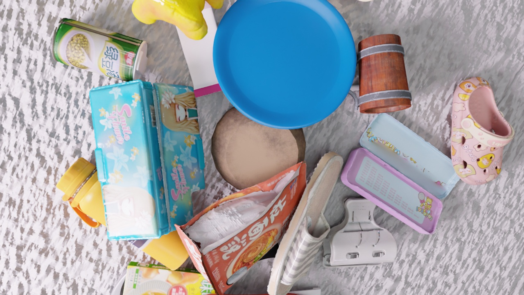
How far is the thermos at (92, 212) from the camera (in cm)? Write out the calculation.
Edges: (64, 173), (180, 267)
Real size across the line of sight ≈ 24.6 cm
Size in pixels = √((180 − 64)² + (267 − 173)²) = 149 px
Focal length ≈ 380 px
Depth = focal length × real size ÷ size in pixels = 380 × 24.6 ÷ 149 = 62.7 cm
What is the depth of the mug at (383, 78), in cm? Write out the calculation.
Edges: (380, 34), (380, 113)
Real size across the line of sight ≈ 12.8 cm
Size in pixels = 113 − 34 = 79 px
Depth = focal length × real size ÷ size in pixels = 380 × 12.8 ÷ 79 = 61.6 cm
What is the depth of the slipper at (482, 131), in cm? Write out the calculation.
Edges: (482, 77), (482, 184)
Real size across the line of sight ≈ 18.5 cm
Size in pixels = 184 − 77 = 107 px
Depth = focal length × real size ÷ size in pixels = 380 × 18.5 ÷ 107 = 65.7 cm
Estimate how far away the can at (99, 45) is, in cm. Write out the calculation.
Edges: (53, 37), (146, 63)
Real size across the line of sight ≈ 14.5 cm
Size in pixels = √((146 − 53)² + (63 − 37)²) = 97 px
Depth = focal length × real size ÷ size in pixels = 380 × 14.5 ÷ 97 = 56.8 cm
